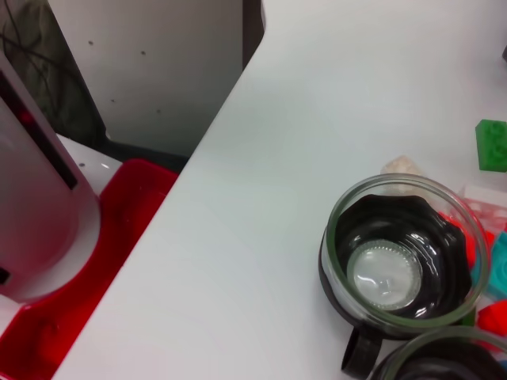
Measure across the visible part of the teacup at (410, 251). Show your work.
Physical span ≈ 8.2 cm
Opposite edges: (328, 300), (473, 214)
Apparent span = √((473 − 328)² + (300 − 214)²) = 169 px
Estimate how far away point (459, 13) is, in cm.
35.2
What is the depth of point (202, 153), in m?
0.299
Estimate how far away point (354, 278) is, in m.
0.256
